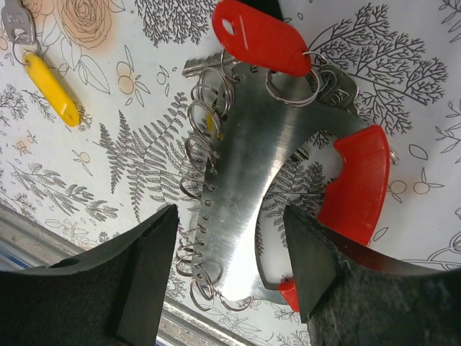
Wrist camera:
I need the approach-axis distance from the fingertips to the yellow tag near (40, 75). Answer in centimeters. approx. 7.4 centimeters
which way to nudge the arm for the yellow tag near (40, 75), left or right left
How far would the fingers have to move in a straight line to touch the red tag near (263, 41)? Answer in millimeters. approx. 84 millimeters
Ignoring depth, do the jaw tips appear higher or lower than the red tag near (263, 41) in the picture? lower
